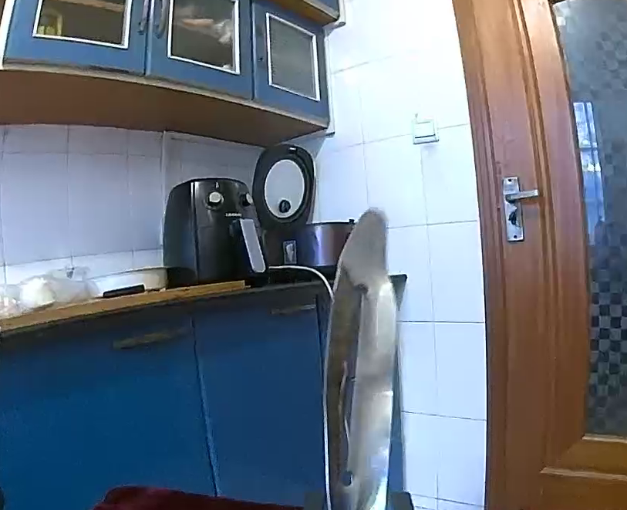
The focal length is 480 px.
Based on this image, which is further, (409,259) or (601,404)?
(409,259)

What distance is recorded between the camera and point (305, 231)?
1373 millimetres

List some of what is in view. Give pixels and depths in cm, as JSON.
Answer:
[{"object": "wooden door", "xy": [616, 222], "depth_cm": 106.3}, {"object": "air fryer", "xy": [207, 234], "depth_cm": 114.9}, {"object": "steel spoon", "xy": [363, 384], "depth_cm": 10.5}]

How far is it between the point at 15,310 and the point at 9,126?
536mm

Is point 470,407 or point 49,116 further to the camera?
point 470,407

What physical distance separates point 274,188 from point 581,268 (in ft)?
3.08

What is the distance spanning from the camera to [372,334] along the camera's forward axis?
10.9cm

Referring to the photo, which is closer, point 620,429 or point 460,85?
point 620,429

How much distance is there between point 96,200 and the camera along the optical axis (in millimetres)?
1243

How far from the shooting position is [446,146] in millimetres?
1374

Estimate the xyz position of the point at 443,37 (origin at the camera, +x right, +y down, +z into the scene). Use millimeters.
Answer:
(384, -722, 1370)

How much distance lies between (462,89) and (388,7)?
1.438 ft

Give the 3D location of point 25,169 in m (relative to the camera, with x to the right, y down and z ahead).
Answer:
(-0.751, -0.276, 1.078)

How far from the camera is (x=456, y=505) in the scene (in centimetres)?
133.7

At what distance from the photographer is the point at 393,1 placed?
1.48m

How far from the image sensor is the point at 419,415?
142.4 centimetres

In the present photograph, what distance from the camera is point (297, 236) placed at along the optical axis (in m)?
1.39

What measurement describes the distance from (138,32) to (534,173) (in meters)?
1.08
